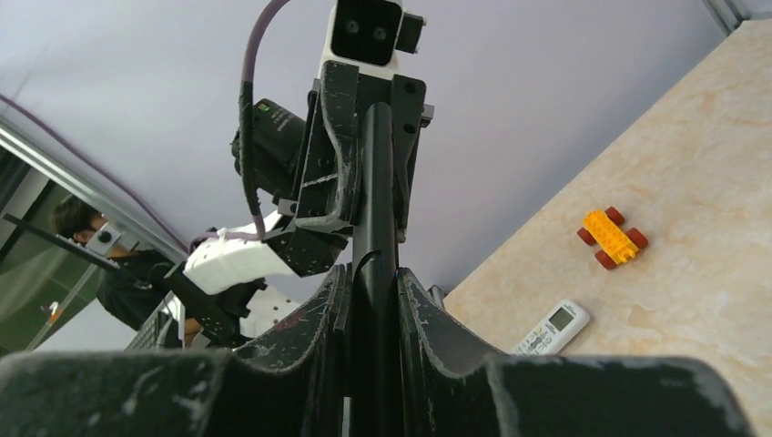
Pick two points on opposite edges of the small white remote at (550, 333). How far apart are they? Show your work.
Real size ≈ 4.2 cm
Endpoints: (540, 323), (563, 346)
Apparent size = sqrt((563 - 540)^2 + (346 - 323)^2) = 33 px
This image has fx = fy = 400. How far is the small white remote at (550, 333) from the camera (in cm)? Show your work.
Distance = focal length * real size / apparent size = 400 * 4.2 / 33 = 50.9 cm
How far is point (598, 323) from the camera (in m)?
0.49
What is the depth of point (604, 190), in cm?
63.5
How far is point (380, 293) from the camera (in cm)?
12.3
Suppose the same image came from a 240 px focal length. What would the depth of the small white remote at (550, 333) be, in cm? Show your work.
Distance = focal length * real size / apparent size = 240 * 4.2 / 33 = 30.5 cm
